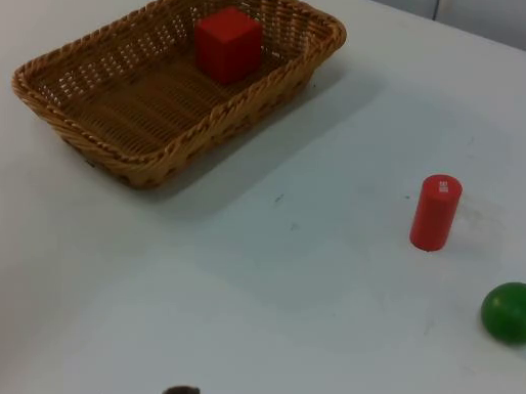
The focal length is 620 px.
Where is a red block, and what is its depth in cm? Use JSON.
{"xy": [228, 37], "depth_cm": 60.8}
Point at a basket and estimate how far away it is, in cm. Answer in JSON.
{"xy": [126, 94], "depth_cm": 64.3}
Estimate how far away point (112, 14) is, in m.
0.782
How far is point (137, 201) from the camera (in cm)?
56.2
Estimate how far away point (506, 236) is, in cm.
51.9
